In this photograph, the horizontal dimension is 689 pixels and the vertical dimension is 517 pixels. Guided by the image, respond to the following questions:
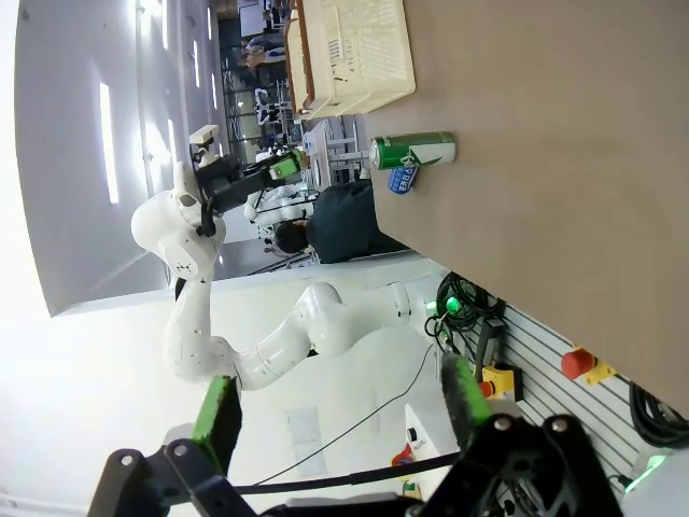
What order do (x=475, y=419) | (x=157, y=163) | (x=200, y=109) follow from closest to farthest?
(x=475, y=419) → (x=157, y=163) → (x=200, y=109)

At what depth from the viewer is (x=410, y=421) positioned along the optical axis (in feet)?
4.010

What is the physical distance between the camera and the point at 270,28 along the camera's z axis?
5.886 metres

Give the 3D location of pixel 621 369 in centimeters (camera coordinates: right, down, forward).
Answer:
(27.5, 10.3, 30.3)

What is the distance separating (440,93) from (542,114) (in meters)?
0.261

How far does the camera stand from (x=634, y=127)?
24.7cm

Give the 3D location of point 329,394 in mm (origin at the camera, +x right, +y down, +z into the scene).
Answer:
(-79, 717, 2070)

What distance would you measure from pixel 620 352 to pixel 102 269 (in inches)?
128.27

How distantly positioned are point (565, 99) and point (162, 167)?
477.8 cm

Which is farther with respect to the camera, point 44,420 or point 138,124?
point 138,124

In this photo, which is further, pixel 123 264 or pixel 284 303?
pixel 123 264

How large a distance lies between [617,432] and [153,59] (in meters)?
5.157

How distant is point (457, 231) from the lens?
64.2 centimetres

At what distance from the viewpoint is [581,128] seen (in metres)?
0.313

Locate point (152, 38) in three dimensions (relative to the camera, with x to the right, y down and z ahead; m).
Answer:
(-2.343, -2.780, 3.726)

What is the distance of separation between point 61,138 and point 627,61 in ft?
9.649

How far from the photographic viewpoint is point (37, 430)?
1.856m

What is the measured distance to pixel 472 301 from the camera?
0.871 meters

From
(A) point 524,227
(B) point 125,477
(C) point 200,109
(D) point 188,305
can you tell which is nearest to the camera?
(B) point 125,477

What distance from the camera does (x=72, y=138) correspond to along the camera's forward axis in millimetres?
2203

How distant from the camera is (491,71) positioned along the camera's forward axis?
0.438 meters

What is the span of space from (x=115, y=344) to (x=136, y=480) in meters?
2.205

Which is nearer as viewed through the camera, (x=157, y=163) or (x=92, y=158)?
(x=92, y=158)
